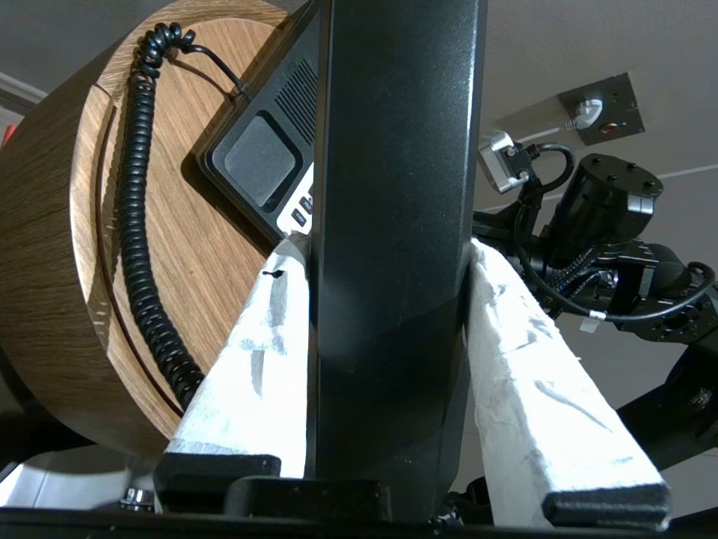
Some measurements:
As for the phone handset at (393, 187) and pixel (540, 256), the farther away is pixel (540, 256).
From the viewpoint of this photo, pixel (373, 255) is nine centimetres away.
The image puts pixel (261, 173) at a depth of thirty-six centimetres.
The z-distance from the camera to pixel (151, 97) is thirty-two centimetres.
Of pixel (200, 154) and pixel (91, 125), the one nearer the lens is pixel (91, 125).
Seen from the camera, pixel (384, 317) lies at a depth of ten centimetres.
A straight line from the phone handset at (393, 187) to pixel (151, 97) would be twenty-eight centimetres long.
